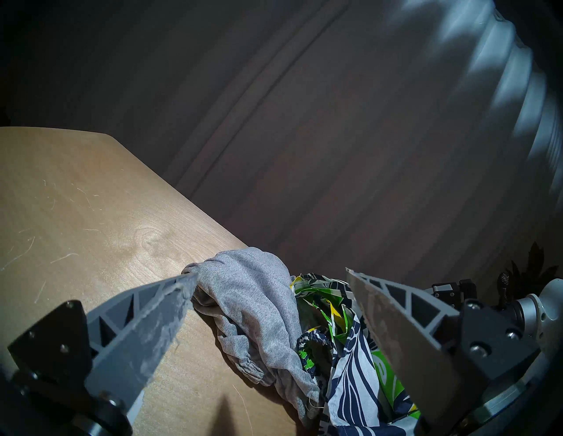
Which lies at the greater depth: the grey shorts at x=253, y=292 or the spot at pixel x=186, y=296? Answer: grey shorts at x=253, y=292
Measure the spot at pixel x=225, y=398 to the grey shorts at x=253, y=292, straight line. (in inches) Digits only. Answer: 4.1
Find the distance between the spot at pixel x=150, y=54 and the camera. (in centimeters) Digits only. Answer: 80.9
